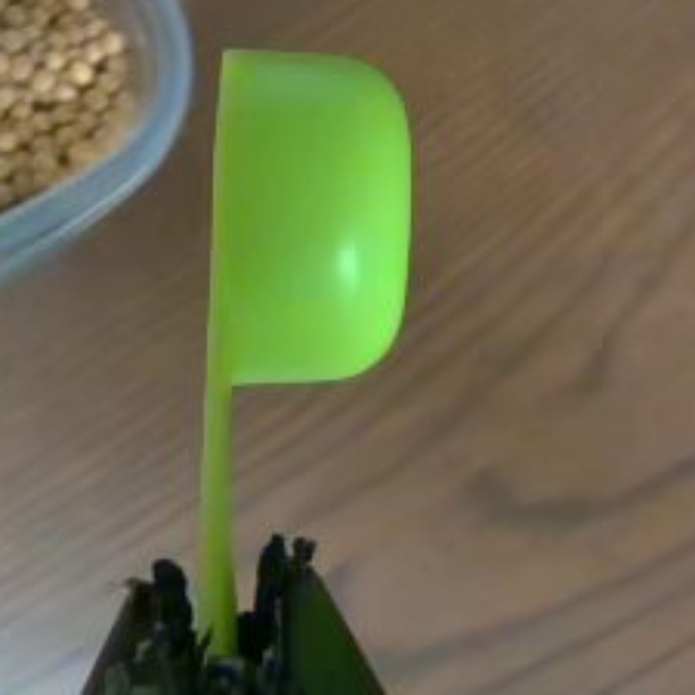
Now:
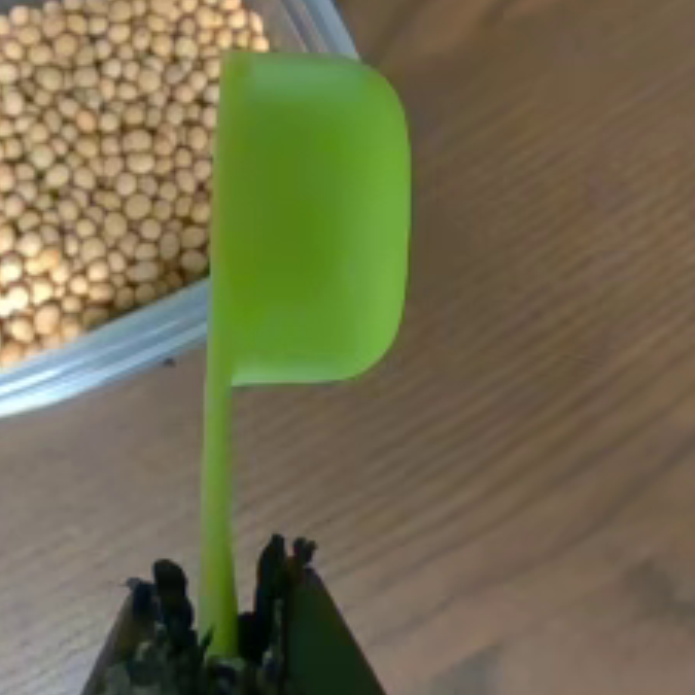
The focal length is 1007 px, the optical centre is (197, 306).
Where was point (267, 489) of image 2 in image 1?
[102, 430]
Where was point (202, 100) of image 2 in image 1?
[2, 22]
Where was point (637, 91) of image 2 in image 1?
[457, 1]
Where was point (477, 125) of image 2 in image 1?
[299, 41]
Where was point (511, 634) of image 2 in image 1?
[358, 553]
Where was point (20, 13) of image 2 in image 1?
out of view
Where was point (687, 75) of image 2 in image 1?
out of view
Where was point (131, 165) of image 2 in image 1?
out of view
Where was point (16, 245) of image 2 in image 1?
out of view
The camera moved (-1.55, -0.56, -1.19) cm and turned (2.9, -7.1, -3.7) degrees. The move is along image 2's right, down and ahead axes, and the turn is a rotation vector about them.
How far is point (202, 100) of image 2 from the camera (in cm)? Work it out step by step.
Same point in image 1: (2, 22)
Lens distortion: small
Without the rotation = (2, 22) rotated by (-2.9, 7.1, 3.7) degrees = (147, 72)
Parallax in x = 147 - 202 = -55 px
Pixels from centre = 147 - 197 = -50 px
Depth = (focal length × move right - pixels from centre × move ahead) / parallax = (1007 × (-1.55) - (-50) × (-1.19)) / (-55) = (-1560.85 - 59.5) / (-55) = -1620.35 / (-55) = 29.5 cm
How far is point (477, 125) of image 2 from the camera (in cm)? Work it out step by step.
Same point in image 1: (299, 41)
Lens distortion: small
Without the rotation = (299, 41) rotated by (-2.9, 7.1, 3.7) degrees = (441, 101)
Parallax in x = 441 - 477 = -36 px
Pixels from centre = 441 - 197 = 244 px
Depth = (focal length × move right - pixels from centre × move ahead) / parallax = (1007 × (-1.55) - 244 × (-1.19)) / (-36) = (-1560.85 - (-290.36)) / (-36) = -1270.49 / (-36) = 35.3 cm
